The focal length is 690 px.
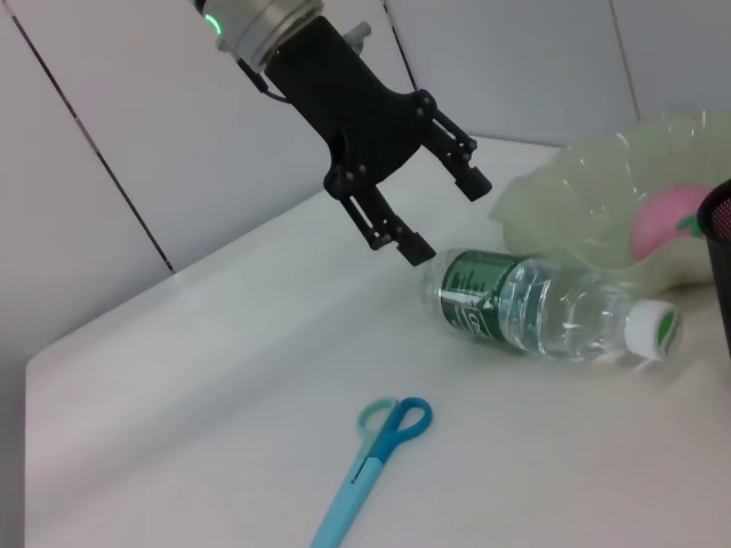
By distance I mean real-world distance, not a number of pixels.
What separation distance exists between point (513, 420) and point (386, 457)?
80 millimetres

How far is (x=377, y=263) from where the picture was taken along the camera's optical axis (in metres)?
0.671

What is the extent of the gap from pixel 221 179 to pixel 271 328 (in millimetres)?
322

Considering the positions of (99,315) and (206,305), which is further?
(99,315)

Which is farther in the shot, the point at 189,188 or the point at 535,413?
the point at 189,188

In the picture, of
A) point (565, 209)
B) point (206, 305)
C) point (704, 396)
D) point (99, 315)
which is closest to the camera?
point (704, 396)

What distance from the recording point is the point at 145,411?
59.8cm

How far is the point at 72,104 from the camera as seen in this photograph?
0.796 m

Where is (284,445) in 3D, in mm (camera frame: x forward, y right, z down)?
(479, -61, 118)

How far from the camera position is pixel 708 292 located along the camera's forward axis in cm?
44.2

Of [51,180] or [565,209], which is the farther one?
[51,180]

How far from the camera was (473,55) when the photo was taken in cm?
78.8

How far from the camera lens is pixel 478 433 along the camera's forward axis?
0.413 m

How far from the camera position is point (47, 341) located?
834 millimetres

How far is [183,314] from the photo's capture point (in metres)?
0.750

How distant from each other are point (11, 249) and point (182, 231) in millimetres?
194

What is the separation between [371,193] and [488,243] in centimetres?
23.6

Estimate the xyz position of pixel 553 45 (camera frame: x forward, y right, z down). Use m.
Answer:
(0.662, 0.171, -0.219)

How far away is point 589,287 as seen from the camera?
1.343ft

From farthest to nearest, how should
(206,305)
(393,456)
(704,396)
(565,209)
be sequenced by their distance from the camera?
(206,305) → (565,209) → (393,456) → (704,396)

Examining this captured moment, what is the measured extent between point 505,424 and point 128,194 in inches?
23.87

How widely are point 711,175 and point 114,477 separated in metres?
0.506

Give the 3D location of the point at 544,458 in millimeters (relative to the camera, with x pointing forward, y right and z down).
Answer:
(376, 92, 99)
